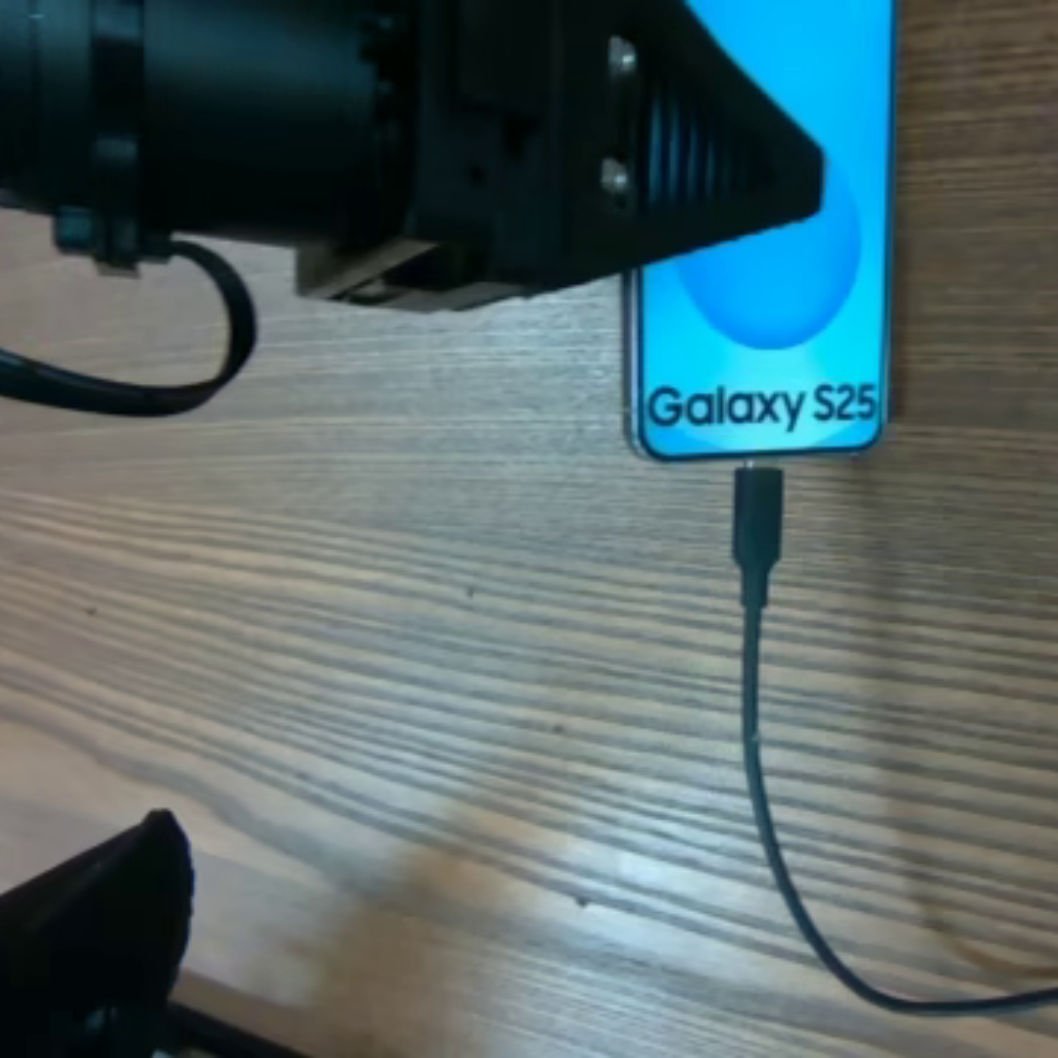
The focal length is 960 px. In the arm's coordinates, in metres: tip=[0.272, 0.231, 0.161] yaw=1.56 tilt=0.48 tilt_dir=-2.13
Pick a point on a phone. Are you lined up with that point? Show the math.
Phone: pixel (762, 310)
Spot straight below the gripper: (924, 551)
Gap right in the image ≈ -0.038 m
Gap up in the image ≈ 0.062 m
Image right, in the arm's axes = (cos(yaw), sin(yaw)) = (cos(1.56), sin(1.56)) = (0.011, 1.000)
Image up, in the arm's axes = (-sin(yaw), cos(yaw)) = (-1.000, 0.011)
Move = gap right · image right + gap up · image up = -0.038 · (0.011, 1.000) + 0.062 · (-1.000, 0.011) = (-0.062, -0.037) m
New position = tip + move = (0.272, 0.231) + (-0.062, -0.037) = (0.210, 0.194) m
Distance to move = √((-0.062)² + (-0.037)²) = 0.072 m
Lined up (within 0.02 m)? 0.072 ≥ 0.02, so no
